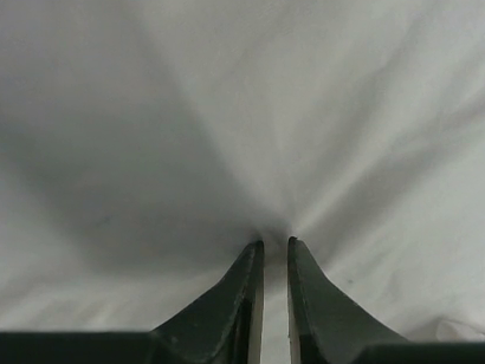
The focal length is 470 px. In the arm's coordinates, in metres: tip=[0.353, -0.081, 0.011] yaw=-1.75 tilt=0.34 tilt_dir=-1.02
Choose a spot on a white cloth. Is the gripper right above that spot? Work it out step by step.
White cloth: pixel (138, 90)
Going straight down, the gripper lands at: (271, 243)
Error right in the image ≈ -0.031 m
Error up in the image ≈ 0.058 m
Image right, in the arm's axes = (cos(yaw), sin(yaw)) = (cos(-1.75), sin(-1.75)) = (-0.178, -0.984)
Image up, in the arm's axes = (-sin(yaw), cos(yaw)) = (0.984, -0.178)
Move = error right × image right + error up × image up = -0.031 × (-0.178, -0.984) + 0.058 × (0.984, -0.178) = (0.063, 0.020) m
New position = tip + move = (0.353, -0.081) + (0.063, 0.020) = (0.416, -0.061) m
Distance to move = √(0.063² + 0.020²) = 0.066 m
Lined up (within 0.02 m)? 0.066 ≥ 0.02, so no
